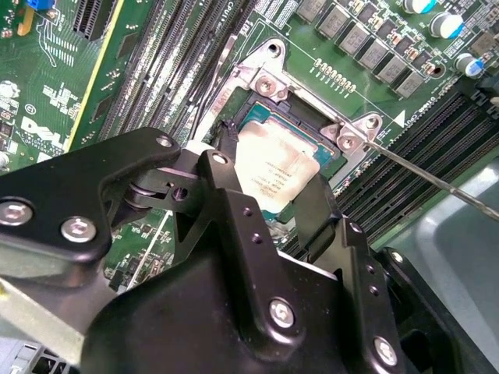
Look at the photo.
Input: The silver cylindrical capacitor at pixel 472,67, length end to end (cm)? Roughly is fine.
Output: I'd say 1 cm.
